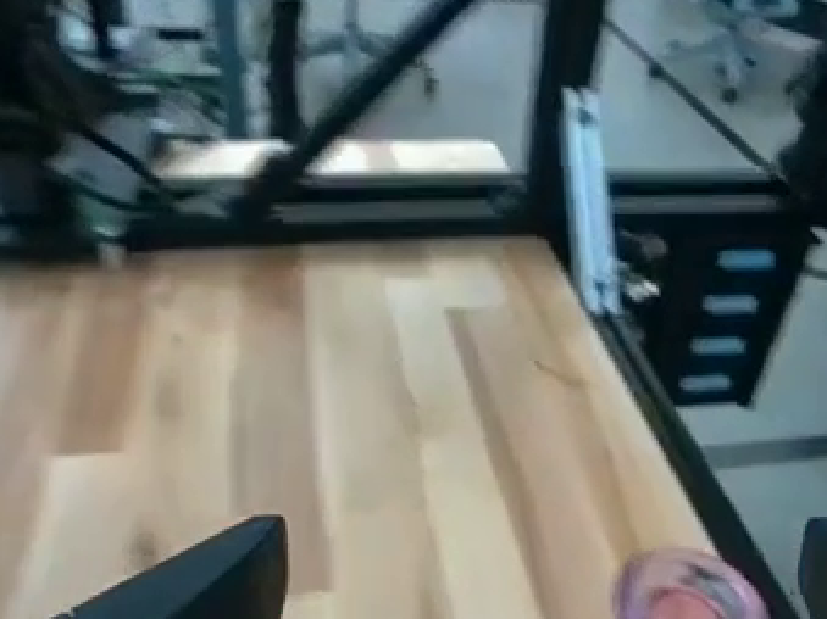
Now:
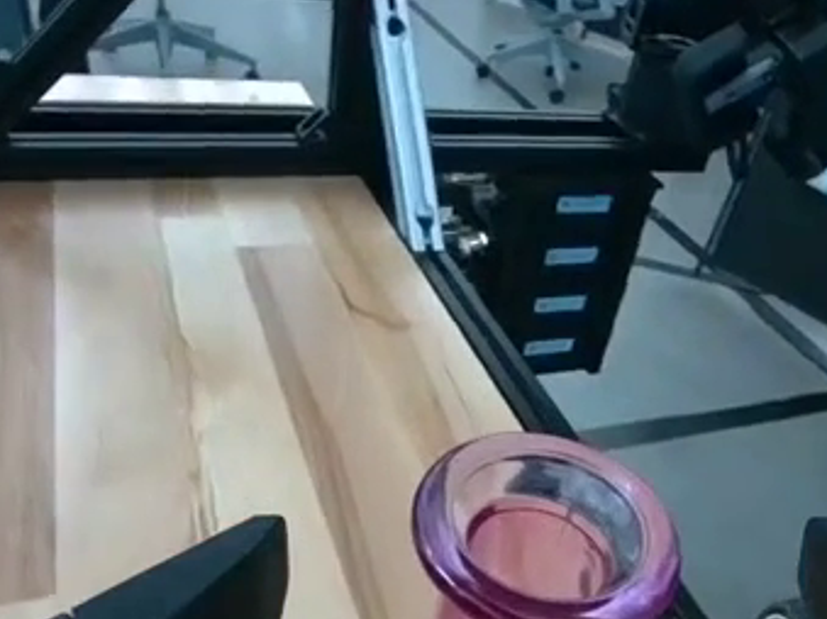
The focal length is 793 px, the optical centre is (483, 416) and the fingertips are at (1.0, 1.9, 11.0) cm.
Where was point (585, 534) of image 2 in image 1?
[716, 613]
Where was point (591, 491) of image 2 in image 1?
[723, 591]
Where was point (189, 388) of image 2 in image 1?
[415, 433]
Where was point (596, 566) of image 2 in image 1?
out of view
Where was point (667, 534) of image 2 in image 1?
out of view
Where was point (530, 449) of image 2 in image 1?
[693, 560]
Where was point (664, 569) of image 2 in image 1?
out of view
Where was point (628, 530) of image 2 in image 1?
[740, 615]
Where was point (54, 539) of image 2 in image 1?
[329, 551]
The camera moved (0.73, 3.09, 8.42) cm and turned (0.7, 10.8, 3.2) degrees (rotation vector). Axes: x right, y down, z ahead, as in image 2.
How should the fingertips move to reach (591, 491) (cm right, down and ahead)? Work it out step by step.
Match in image 1: (723, 591)
Lens distortion: small
Without the rotation = (723, 591) rotated by (-0.7, -10.8, -3.2) degrees = (577, 585)
Shift in y = 585 − 491 = 94 px
Pixels from centre = 585 − 416 = 169 px
Depth = (focal length × move down − pixels from centre × move ahead) ÷ shift = (793 × 3.09 − 169 × 8.42) ÷ 94 = (2450.37 − 1422.98) ÷ 94 = 1027.39 ÷ 94 = 10.9 cm
Right of the camera = (x − centre x) × depth ÷ focal length = (591 − 483) × 10.9 ÷ 793 = 1.5 cm
Down from the camera = (y − centre y) × depth ÷ focal length = (491 − 416) × 10.9 ÷ 793 = 1.0 cm
From the fingertips = (right, down, depth) − fingertips = (1.5, 1.0, 10.9) − (1.0, 1.9, 11.0) = (0.5, -0.9, -0.1) cm
If I closed now, would that point be between the fingertips? yes
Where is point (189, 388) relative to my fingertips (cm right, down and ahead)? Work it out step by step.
Match in image 1: (415, 433)
Lens distortion: small
Without the rotation = (415, 433) rotated by (-0.7, -10.8, -3.2) degrees = (261, 452)
Shift in x = 261 − 189 = 72 px
Pixels from centre = 261 − 483 = -222 px
Depth = (focal length × move right − pixels from centre × move ahead) ÷ shift = (793 × 0.73 − (-222) × 8.42) ÷ 72 = (578.89 − (-1869.24)) ÷ 72 = 2448.13 ÷ 72 = 34.0 cm
Right of the camera = (x − centre x) × depth ÷ focal length = (189 − 483) × 34.0 ÷ 793 = -12.6 cm
Down from the camera = (y − centre y) × depth ÷ focal length = (388 − 416) × 34.0 ÷ 793 = -1.2 cm
From the fingertips = (right, down, depth) − fingertips = (-12.6, -1.2, 34.0) − (1.0, 1.9, 11.0) = (-13.6, -3.1, 23.0) cm
If I closed now, would that point be between the fingertips? no
